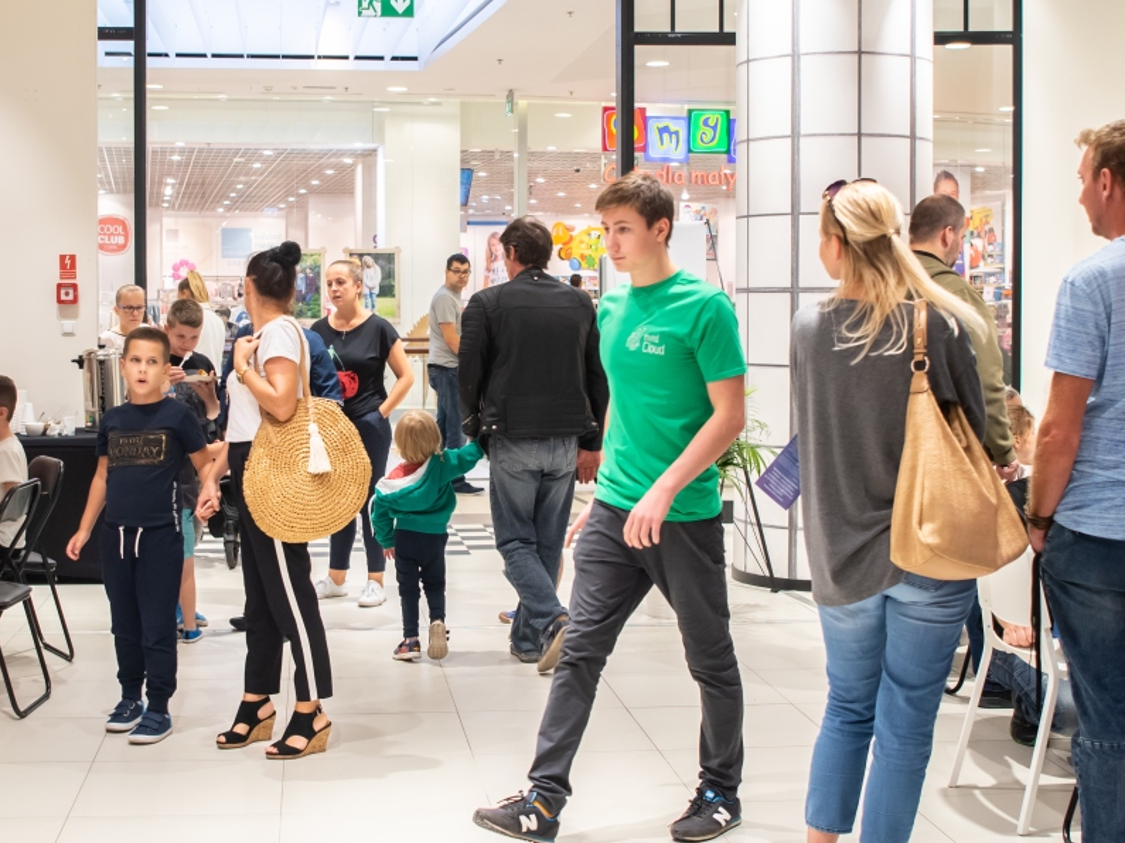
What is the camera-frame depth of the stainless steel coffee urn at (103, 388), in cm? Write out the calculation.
Opposite edges: (84, 351), (97, 427)
Physical span across the line of sight: about 39.0 cm
Span in pixels = sqrt((97 - 84)^2 + (427 - 351)^2) = 77 px
Focal length: about 1250 px
Depth = focal length * physical span / span in pixels = 1250 * 39.0 / 77 = 633.1 cm
